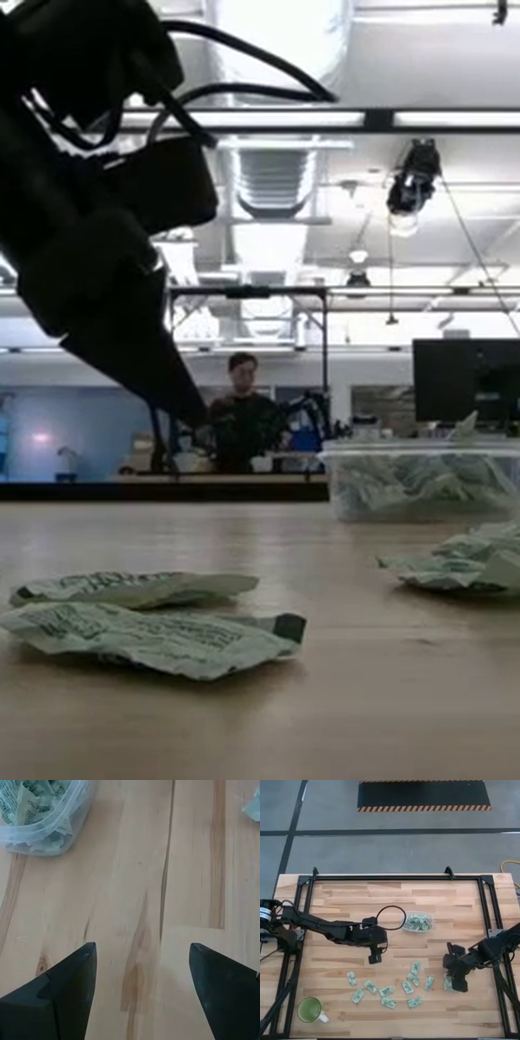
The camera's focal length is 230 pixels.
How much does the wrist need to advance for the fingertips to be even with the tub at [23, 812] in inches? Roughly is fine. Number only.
3

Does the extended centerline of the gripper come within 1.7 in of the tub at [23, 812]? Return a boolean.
false

